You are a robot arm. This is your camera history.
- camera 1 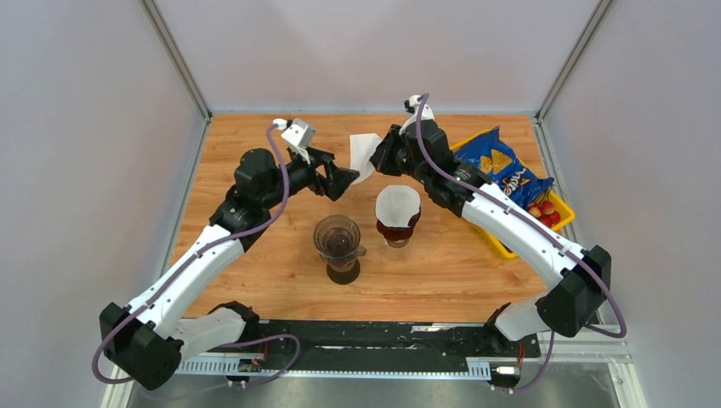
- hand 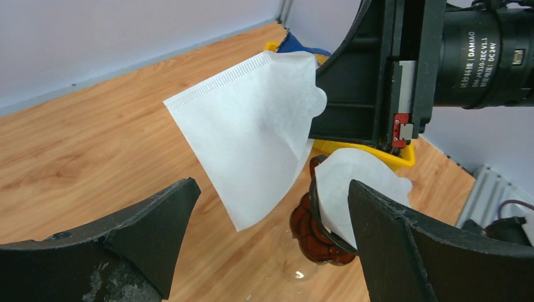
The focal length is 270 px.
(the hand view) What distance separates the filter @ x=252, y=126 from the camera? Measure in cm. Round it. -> 20 centimetres
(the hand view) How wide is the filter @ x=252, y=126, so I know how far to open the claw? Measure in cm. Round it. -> 10 centimetres
